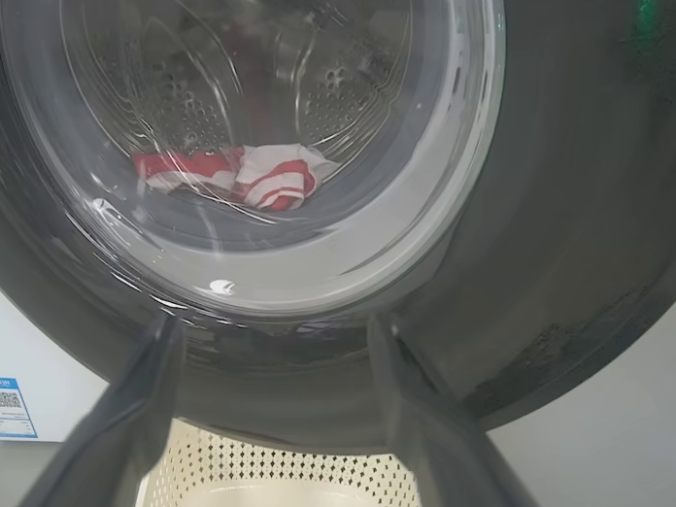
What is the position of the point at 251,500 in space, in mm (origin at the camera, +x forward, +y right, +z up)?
(524, -100, -289)

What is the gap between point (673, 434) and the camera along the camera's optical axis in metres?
0.745

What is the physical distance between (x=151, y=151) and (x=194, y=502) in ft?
1.276

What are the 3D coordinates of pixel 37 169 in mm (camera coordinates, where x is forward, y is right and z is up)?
(333, -226, 64)

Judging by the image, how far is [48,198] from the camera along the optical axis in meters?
0.338

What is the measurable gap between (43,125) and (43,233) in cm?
8.2

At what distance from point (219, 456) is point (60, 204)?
1.089 ft

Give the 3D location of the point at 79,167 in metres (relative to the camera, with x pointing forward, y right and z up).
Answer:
(0.363, -0.208, 0.070)

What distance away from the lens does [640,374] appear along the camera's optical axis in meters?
0.856

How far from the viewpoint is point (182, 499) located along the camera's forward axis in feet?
1.627

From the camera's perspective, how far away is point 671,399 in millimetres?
813

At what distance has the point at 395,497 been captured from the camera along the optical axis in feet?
1.686

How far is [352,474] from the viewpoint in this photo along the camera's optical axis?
0.549 meters

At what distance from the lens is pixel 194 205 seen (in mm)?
428

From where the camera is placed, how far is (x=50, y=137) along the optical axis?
0.345 m
